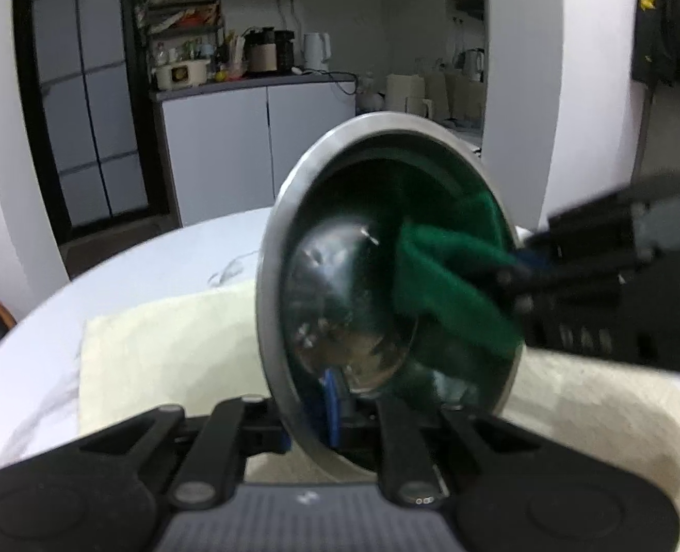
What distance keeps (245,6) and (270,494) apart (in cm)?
237.3

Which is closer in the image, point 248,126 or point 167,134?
point 167,134

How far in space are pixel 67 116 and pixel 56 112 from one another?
0.08 metres

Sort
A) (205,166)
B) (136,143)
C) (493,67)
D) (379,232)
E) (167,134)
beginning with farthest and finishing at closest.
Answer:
1. (136,143)
2. (205,166)
3. (167,134)
4. (493,67)
5. (379,232)

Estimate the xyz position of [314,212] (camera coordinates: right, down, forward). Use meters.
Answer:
(-0.010, -0.027, 0.161)

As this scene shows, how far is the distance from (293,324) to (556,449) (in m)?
0.11

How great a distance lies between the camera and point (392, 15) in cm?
210.9

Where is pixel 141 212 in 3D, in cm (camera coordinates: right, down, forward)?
(-121.7, -40.4, 210.8)

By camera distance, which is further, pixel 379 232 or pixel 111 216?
pixel 111 216

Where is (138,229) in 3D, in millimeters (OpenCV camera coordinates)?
(-1187, -290, 2032)

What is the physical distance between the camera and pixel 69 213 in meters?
1.85

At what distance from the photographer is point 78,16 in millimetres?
1334

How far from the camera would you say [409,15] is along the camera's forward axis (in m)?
2.00

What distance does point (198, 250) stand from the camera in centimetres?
32.3

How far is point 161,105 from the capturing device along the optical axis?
1423 millimetres

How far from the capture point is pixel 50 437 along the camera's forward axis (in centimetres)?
15.1

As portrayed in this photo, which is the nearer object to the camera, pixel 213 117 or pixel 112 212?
pixel 213 117

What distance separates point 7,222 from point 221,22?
6.163 feet

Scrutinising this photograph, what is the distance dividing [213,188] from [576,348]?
5.992 feet

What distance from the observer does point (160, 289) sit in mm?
270

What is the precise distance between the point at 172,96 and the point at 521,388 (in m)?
1.71

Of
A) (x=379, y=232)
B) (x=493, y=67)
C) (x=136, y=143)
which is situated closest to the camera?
(x=379, y=232)

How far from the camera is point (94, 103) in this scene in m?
1.64
